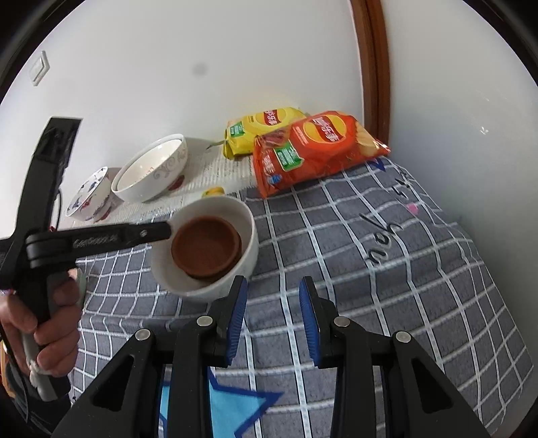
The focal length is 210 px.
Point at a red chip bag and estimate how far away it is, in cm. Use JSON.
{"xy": [322, 145], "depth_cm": 26.3}
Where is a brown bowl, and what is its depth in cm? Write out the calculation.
Pixel: (206, 247)
Edges: (183, 270), (230, 223)
Size in the image = √((230 − 183)² + (270 − 223)²) = 66 px
Real size ≈ 6.9 cm
Depth = focal length × real size / size in the image = 210 × 6.9 / 66 = 22.0 cm
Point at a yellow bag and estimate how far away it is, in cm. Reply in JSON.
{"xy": [241, 131], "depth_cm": 35.0}
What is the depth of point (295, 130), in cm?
27.9
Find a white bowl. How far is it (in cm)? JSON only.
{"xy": [148, 177], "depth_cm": 30.6}
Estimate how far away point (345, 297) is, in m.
0.18
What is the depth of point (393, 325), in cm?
15.2
